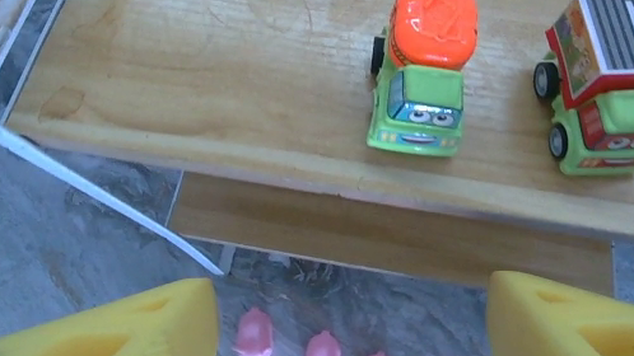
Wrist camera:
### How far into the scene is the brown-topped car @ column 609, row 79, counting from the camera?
I'd say 14.0 cm.

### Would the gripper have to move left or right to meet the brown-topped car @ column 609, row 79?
right

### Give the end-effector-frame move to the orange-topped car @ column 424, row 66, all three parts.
About 2.2 cm to the right, 2.1 cm up and 6.8 cm forward.

